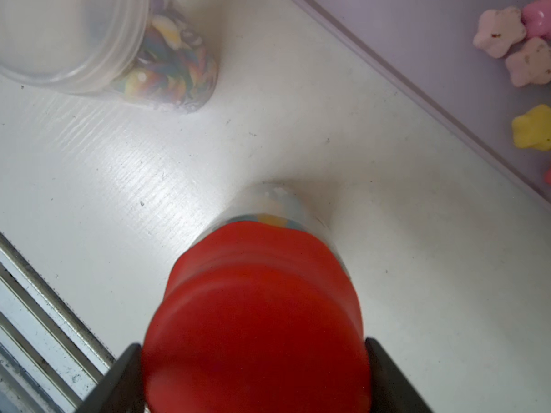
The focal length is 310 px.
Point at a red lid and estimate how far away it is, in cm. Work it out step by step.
Pixel: (255, 362)
Edge pixels: (144, 343), (362, 343)
Size in pixels = 362 − 144 = 218 px
True size ≈ 5.6 cm
Distance from the camera = focal length × true size ÷ size in pixels = 310 × 5.6 ÷ 218 = 8.0 cm
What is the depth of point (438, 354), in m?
0.206
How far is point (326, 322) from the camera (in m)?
0.075
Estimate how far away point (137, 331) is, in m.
0.231
